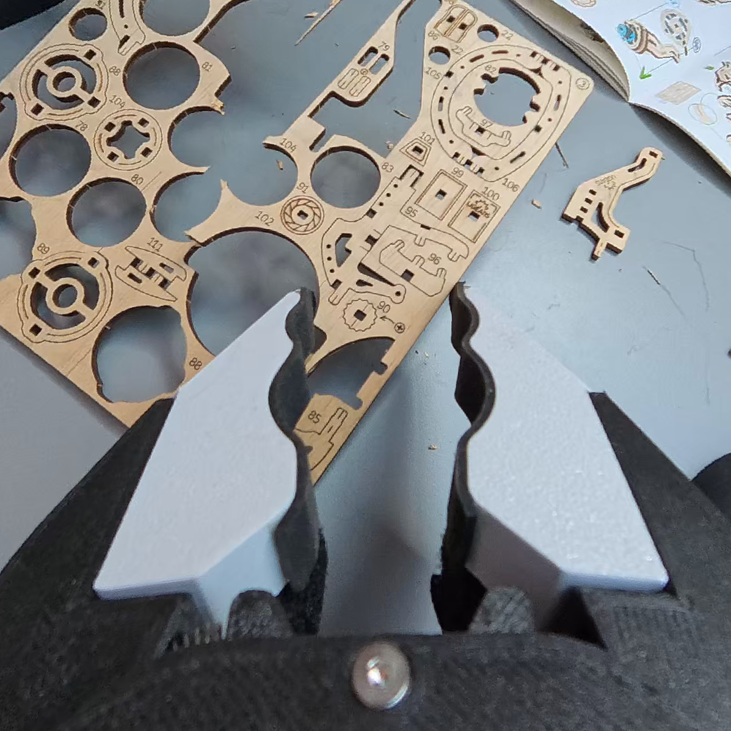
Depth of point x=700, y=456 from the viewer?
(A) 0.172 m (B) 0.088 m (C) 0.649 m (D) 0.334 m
A
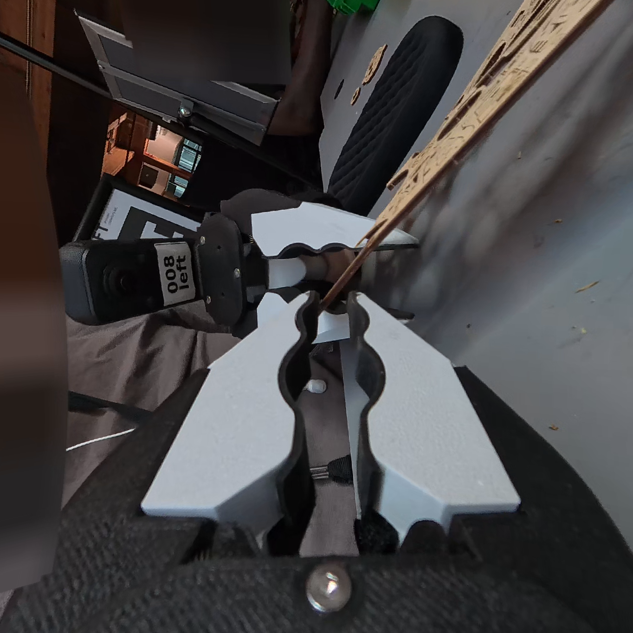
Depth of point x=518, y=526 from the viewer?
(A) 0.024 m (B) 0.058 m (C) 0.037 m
B
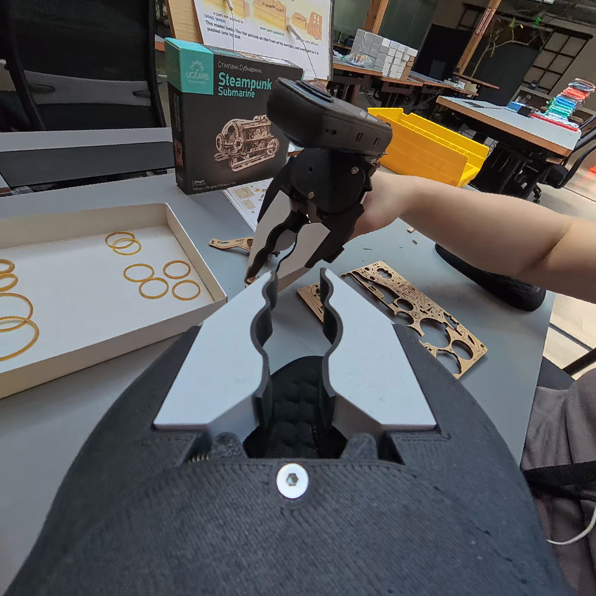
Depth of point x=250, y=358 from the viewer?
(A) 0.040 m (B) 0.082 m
B
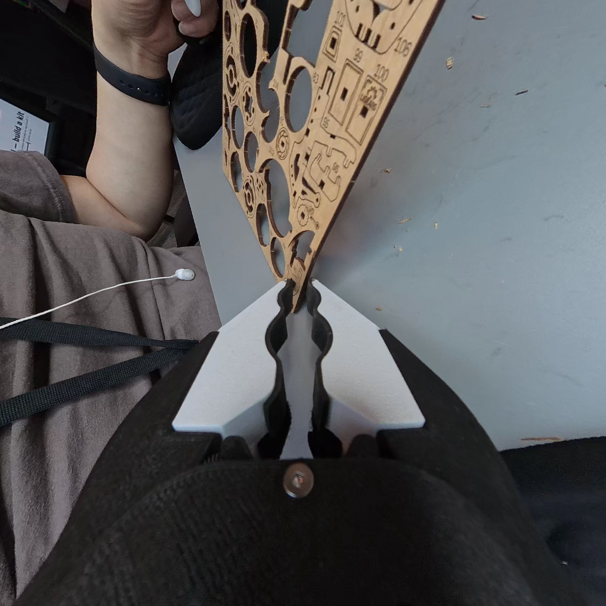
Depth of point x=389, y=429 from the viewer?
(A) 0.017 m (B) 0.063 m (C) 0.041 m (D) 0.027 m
B
